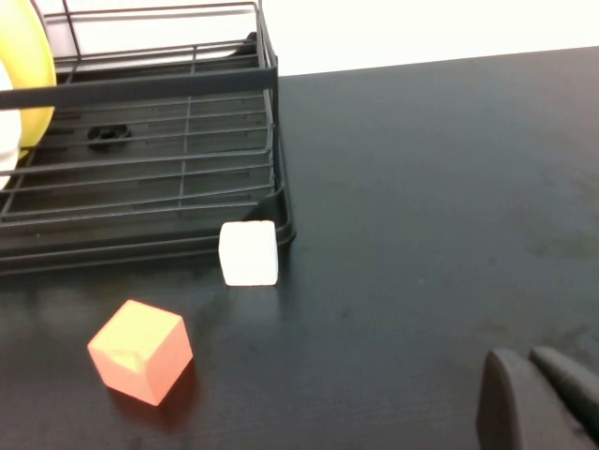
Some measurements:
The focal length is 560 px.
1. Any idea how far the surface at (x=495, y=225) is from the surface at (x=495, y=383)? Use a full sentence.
The surface at (x=495, y=225) and the surface at (x=495, y=383) are 28.6 centimeters apart.
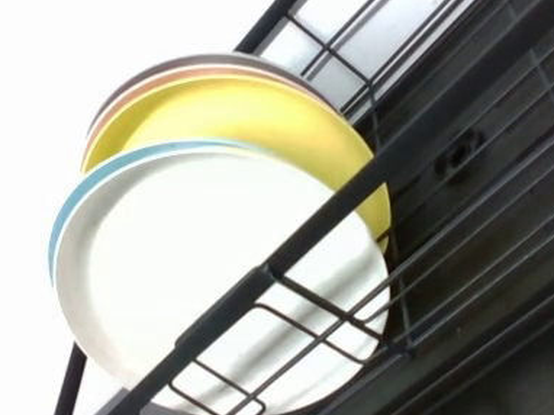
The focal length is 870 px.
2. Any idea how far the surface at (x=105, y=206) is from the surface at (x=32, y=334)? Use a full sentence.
The surface at (x=105, y=206) and the surface at (x=32, y=334) are 41.4 centimeters apart.
